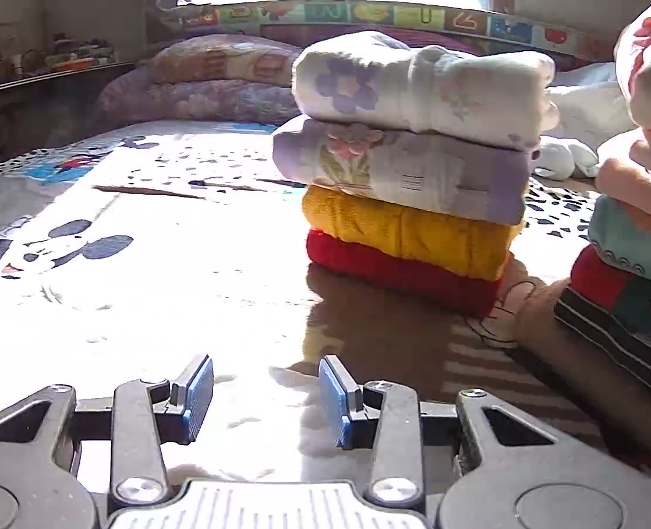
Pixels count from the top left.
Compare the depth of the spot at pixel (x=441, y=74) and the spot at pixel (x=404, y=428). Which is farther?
The spot at pixel (x=441, y=74).
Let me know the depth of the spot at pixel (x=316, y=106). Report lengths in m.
0.365m.
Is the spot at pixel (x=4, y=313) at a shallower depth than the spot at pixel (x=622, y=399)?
No.
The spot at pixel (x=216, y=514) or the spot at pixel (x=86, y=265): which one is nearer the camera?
The spot at pixel (x=216, y=514).
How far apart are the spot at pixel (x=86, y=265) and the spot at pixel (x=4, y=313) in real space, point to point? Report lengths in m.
0.111m.
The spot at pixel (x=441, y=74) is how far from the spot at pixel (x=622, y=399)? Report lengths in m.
0.277m.
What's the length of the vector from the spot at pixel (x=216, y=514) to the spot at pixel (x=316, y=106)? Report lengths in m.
0.359m.
